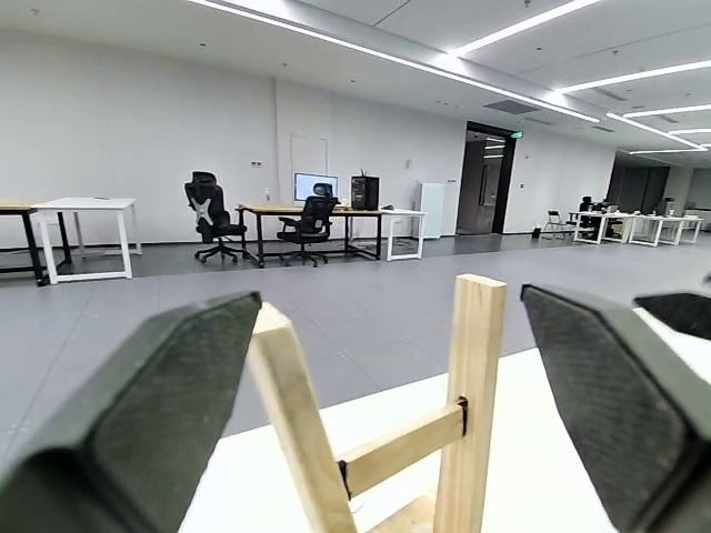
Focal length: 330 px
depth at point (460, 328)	21cm
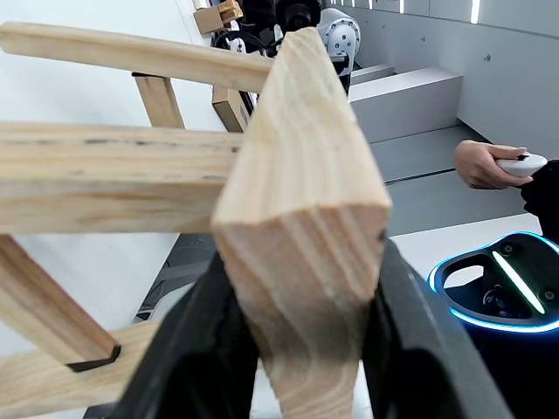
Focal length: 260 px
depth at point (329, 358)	7cm
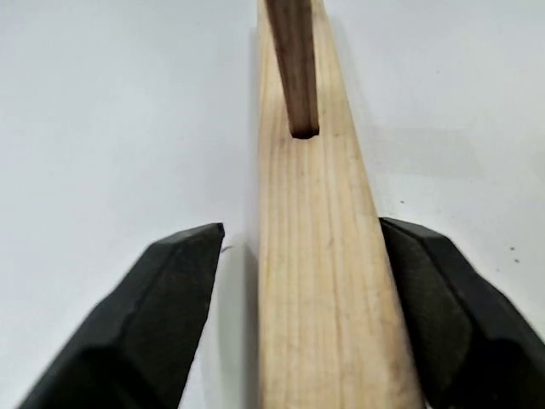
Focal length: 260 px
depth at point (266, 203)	9cm
